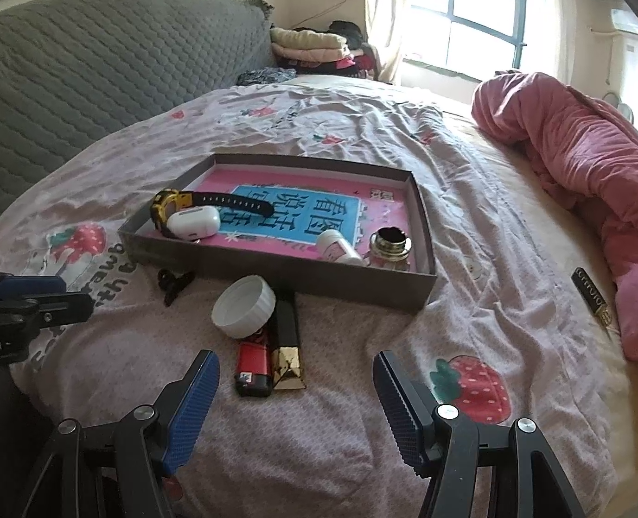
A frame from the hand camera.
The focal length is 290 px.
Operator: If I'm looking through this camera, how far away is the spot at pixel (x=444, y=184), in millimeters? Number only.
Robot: 445
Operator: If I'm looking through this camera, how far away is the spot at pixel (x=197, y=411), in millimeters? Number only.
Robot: 80
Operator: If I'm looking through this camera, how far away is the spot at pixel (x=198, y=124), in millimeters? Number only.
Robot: 611
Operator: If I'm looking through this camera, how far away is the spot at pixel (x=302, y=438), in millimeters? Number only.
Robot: 148
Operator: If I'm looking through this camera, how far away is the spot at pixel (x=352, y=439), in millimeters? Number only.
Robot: 148
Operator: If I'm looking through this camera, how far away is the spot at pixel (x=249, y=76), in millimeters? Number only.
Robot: 1247
